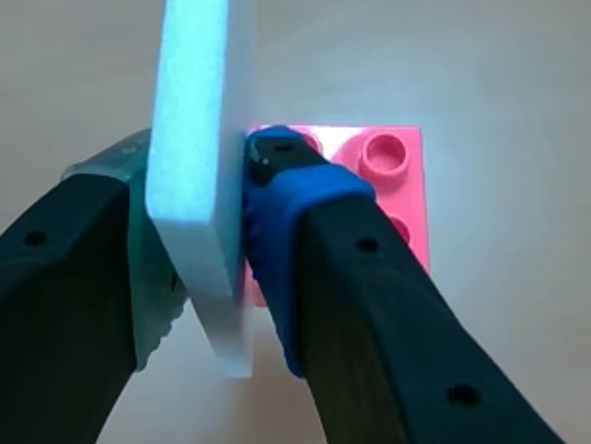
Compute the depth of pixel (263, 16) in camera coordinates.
~25.3cm

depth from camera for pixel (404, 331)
~7.4cm

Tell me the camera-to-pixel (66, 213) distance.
~9.5cm

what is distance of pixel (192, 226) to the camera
~8.5cm

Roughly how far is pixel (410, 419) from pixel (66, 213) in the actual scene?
~5.2cm

